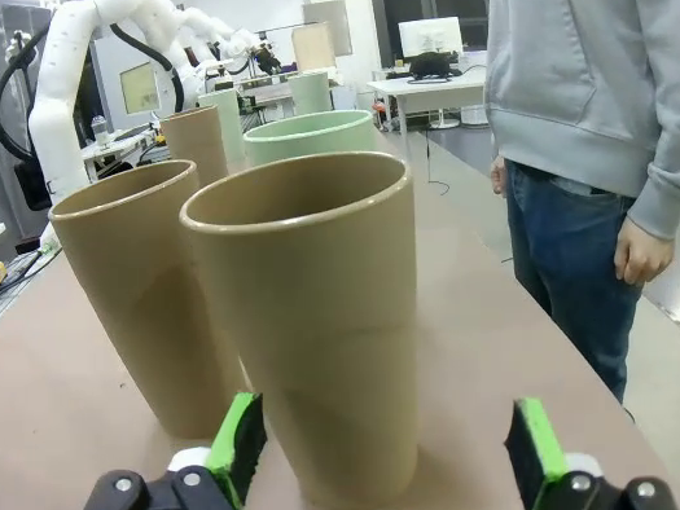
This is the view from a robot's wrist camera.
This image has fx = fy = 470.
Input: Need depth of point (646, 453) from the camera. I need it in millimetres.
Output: Around 199 millimetres
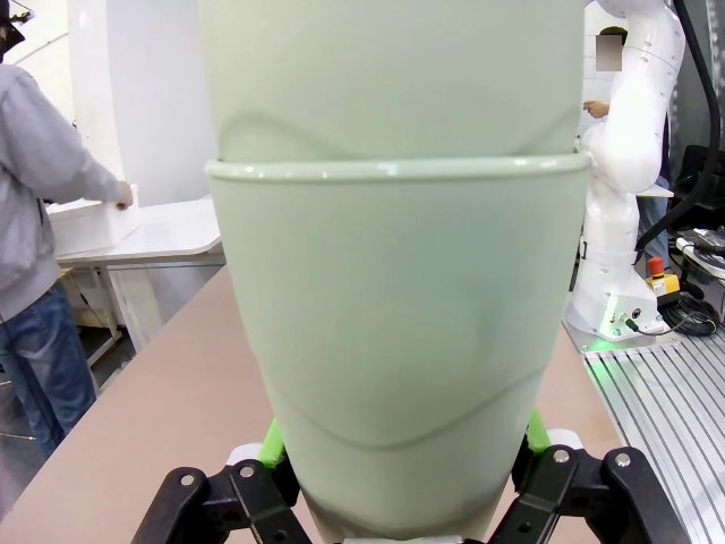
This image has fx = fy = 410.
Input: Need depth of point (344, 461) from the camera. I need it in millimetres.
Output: Around 84 millimetres
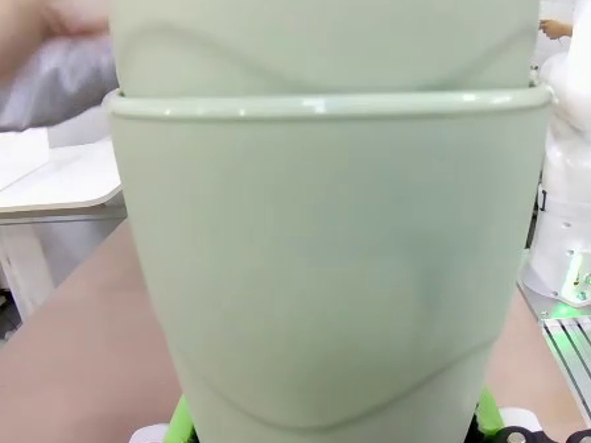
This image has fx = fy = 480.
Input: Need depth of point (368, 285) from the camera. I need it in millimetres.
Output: Around 66 millimetres
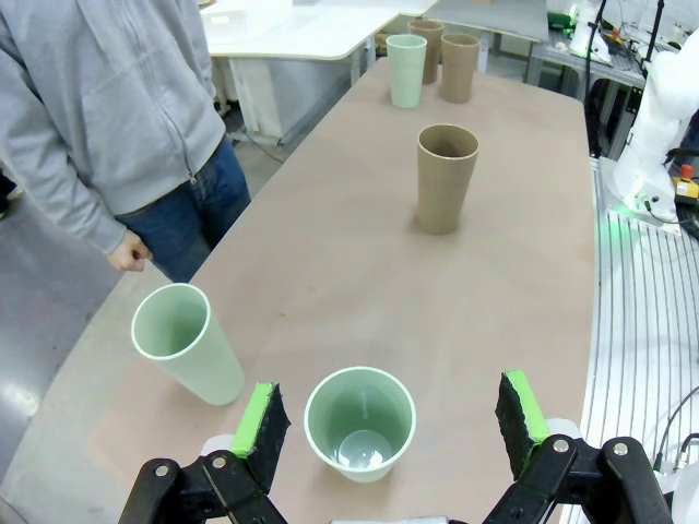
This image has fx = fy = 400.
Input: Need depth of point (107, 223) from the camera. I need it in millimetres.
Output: Around 641 millimetres
